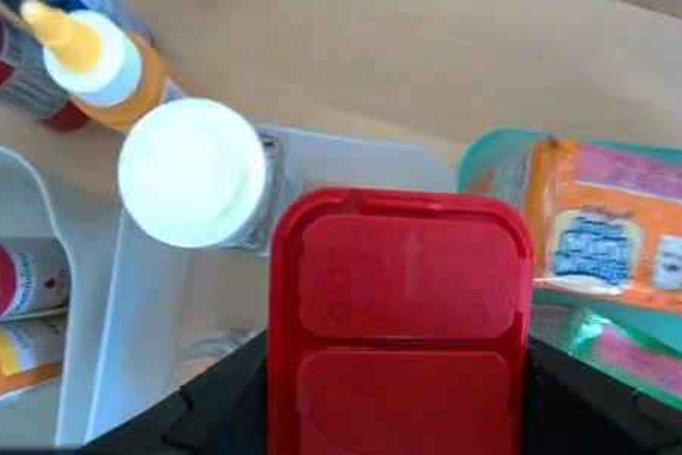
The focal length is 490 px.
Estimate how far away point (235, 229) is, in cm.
14.7
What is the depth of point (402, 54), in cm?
25.3
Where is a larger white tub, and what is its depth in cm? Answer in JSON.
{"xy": [95, 315], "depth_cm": 19.9}
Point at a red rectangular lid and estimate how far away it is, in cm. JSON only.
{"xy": [395, 354], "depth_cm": 8.4}
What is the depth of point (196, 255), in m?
0.253
